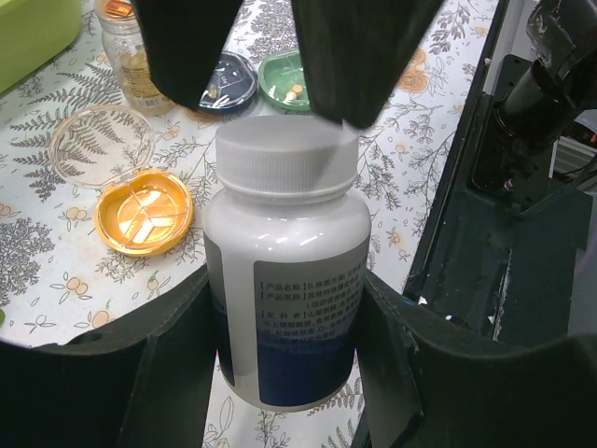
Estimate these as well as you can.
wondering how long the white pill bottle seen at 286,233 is about 3.6 inches
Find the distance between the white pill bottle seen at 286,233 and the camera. about 3.7 inches
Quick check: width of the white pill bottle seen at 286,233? about 1.8 inches
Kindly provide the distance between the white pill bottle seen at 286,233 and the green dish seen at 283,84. about 11.9 inches
